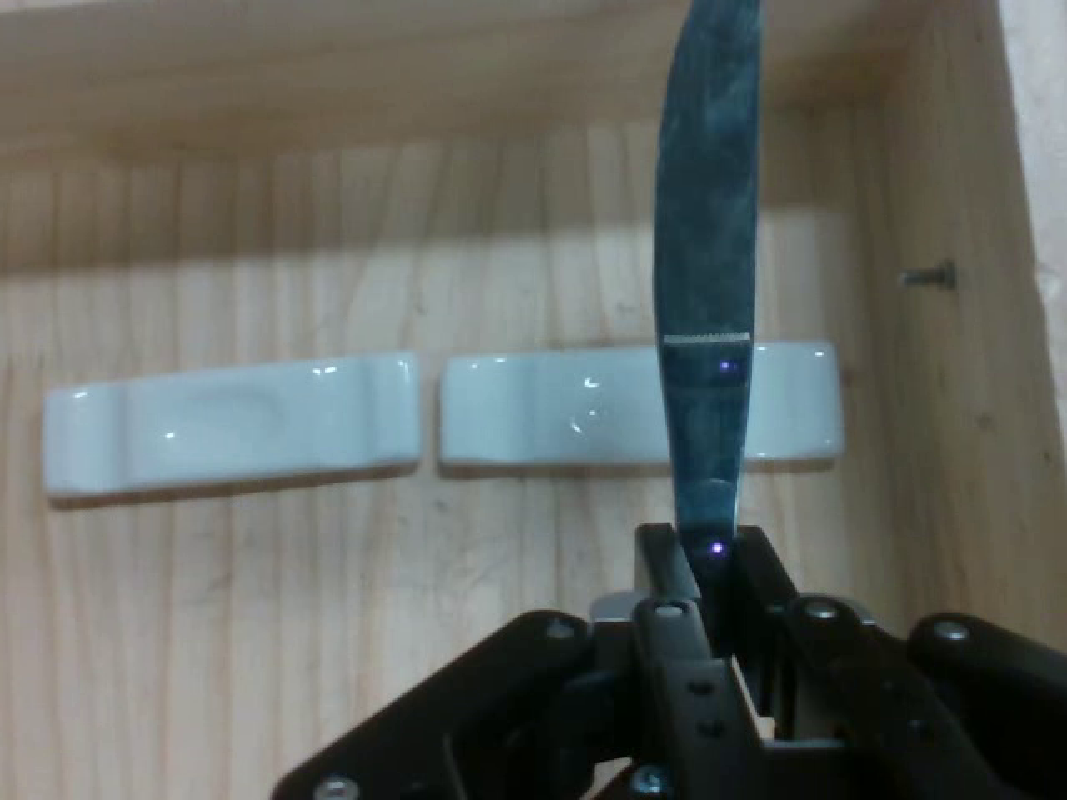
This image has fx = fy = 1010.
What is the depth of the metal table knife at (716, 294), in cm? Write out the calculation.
True size: about 1.7 cm
Edges: (654, 293), (754, 295)
Size in the image = sqrt((754 - 654)^2 + (295 - 293)^2) = 100 px
Distance from the camera = focal length * true size / size in the image = 1010 * 1.7 / 100 = 17.2 cm
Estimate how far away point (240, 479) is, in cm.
29.7
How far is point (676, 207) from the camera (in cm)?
17.4
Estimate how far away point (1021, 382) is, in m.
0.21
